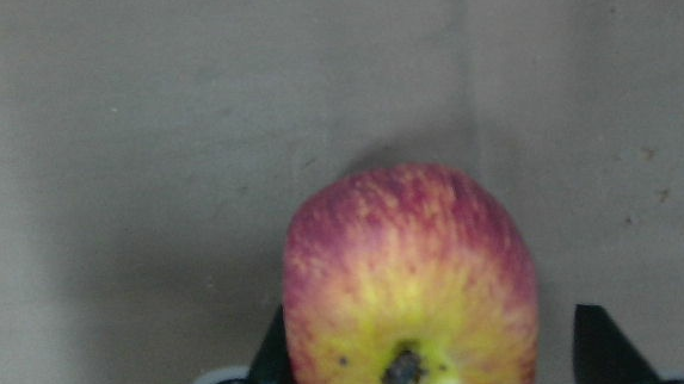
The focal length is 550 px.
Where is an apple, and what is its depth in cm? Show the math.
Position in the image: (412, 315)
Edge pixels: (283, 299), (536, 299)
Apparent size = 536 − 283 = 253 px
Physical size ≈ 5.2 cm
Distance from the camera = focal length × physical size ÷ apparent size = 550 × 5.2 ÷ 253 = 11.3 cm
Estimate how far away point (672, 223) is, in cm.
16.6
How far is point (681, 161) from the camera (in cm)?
16.4
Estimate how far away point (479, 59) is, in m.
0.16
